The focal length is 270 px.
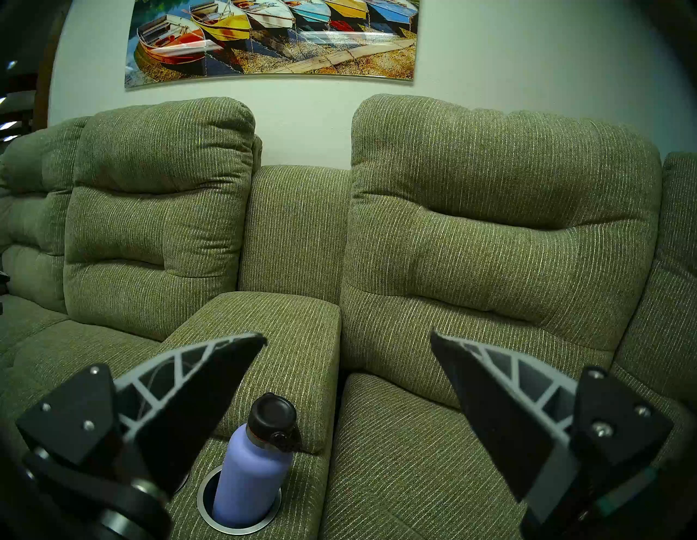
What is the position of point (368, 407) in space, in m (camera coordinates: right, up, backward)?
(0.049, -0.294, -0.528)

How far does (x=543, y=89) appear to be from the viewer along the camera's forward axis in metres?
0.796

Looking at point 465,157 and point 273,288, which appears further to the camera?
point 273,288

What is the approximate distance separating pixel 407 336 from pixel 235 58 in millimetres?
1107

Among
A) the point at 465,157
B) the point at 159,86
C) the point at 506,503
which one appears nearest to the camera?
the point at 506,503

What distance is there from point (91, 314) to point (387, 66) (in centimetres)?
122.5

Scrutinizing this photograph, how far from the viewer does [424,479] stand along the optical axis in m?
0.372

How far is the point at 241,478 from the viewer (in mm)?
242

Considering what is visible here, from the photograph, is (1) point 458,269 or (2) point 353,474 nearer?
(2) point 353,474

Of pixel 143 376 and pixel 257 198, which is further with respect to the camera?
pixel 257 198

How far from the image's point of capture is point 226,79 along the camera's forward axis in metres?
0.896

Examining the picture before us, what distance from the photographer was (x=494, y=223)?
0.551 m

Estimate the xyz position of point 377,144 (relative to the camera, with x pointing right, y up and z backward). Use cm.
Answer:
(7.6, 27.5, -59.1)

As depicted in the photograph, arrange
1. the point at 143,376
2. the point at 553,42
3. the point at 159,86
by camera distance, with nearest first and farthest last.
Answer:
the point at 143,376 → the point at 553,42 → the point at 159,86

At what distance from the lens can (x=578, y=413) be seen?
0.048 metres

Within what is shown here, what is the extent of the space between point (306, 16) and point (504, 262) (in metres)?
1.019

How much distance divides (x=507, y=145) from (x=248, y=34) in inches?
38.04

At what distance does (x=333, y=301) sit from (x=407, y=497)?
483 millimetres

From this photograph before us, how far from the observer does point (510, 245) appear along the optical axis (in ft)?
1.632

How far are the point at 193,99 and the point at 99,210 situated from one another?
1.346ft

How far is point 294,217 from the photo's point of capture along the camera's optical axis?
725 mm

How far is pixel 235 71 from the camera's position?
2.899 feet

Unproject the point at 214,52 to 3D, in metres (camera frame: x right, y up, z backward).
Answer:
(-0.492, 0.803, -0.856)
